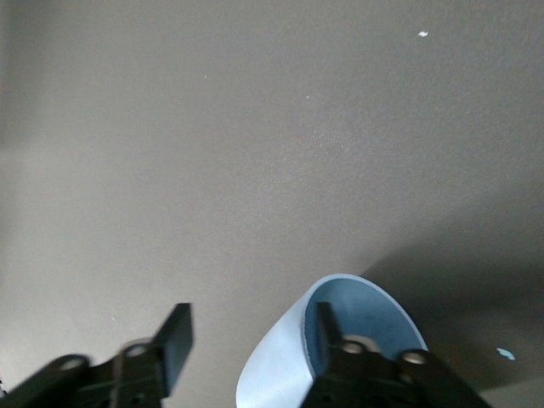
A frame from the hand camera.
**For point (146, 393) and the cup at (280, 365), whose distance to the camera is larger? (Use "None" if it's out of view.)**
The cup at (280, 365) lies farther out.

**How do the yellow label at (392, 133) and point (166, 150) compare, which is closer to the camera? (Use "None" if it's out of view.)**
None

